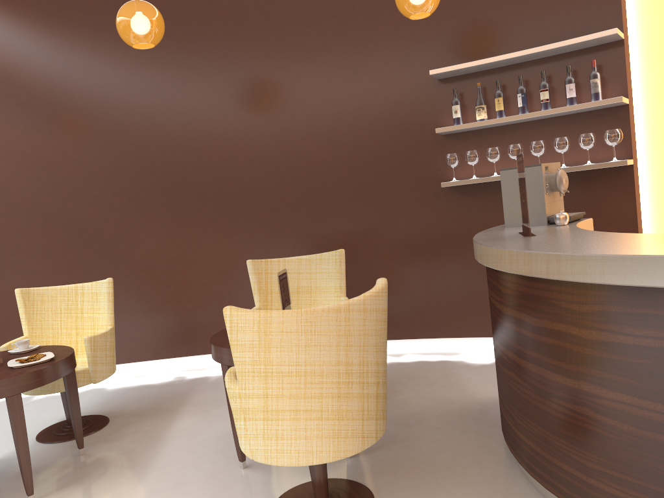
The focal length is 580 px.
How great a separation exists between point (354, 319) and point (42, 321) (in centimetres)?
298

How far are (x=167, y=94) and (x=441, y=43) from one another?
242 cm

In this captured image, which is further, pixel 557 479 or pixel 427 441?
pixel 427 441

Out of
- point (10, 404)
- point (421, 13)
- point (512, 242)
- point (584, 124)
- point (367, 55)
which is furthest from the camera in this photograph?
point (367, 55)

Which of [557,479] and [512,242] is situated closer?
[557,479]

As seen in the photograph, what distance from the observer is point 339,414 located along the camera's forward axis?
2.26 metres

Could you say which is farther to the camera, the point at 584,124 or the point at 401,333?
the point at 401,333

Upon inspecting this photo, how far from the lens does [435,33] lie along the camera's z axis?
15.1 ft

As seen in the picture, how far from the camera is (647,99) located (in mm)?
4638

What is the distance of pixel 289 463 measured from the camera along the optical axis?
228cm

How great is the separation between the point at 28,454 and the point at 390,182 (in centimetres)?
325

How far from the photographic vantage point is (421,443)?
3158 millimetres

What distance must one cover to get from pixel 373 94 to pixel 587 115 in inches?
66.3

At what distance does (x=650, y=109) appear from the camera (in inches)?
182

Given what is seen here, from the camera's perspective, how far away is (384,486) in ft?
8.98

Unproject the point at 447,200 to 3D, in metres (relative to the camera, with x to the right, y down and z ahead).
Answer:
(0.96, -0.40, 4.75)

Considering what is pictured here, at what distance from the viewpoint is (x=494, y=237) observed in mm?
2843

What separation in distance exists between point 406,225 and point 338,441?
2847mm

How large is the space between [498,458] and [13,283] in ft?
14.8

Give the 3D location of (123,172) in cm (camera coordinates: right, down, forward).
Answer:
(-189, -70, 520)

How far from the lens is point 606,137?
13.0 ft

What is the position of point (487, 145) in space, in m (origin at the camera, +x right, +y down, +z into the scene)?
(1.23, -0.82, 4.56)

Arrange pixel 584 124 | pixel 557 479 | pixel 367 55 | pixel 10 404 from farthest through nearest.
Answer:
pixel 367 55, pixel 584 124, pixel 10 404, pixel 557 479
